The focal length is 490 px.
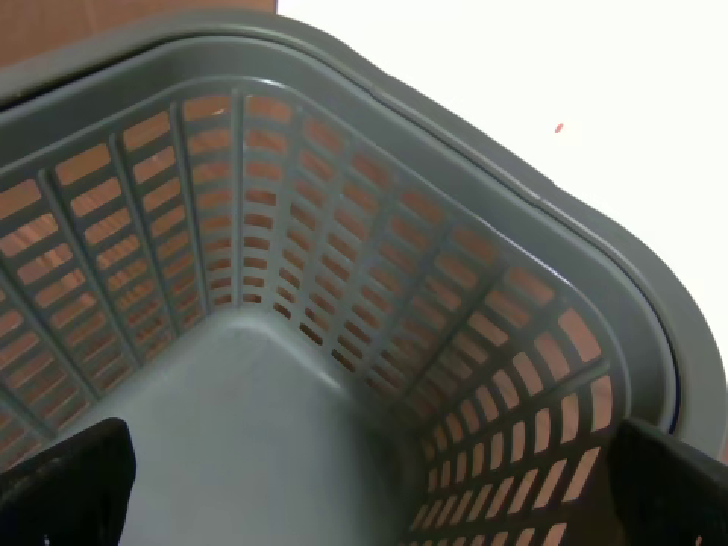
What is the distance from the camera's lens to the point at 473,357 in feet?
0.871

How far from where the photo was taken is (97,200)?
9.36 inches

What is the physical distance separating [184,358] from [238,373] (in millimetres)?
43

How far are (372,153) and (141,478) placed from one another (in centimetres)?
27.0

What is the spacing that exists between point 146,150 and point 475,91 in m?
0.362

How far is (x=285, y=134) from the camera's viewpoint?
9.80 inches

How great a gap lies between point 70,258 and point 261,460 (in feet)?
0.631

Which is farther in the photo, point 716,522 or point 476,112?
point 476,112

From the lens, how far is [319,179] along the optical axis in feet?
0.860

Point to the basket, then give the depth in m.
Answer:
(516, 197), 0.190 m

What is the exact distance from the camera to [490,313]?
9.12 inches

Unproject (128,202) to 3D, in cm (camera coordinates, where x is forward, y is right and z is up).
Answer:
(24.7, -11.8, 3.5)

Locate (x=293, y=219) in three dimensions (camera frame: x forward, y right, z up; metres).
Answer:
(0.300, -0.043, 0.033)

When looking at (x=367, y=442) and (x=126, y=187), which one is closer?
(x=126, y=187)

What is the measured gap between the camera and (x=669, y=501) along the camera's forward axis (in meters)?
0.073

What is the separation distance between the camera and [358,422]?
376mm

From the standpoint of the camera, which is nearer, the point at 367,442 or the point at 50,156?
the point at 50,156

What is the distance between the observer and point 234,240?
0.329m
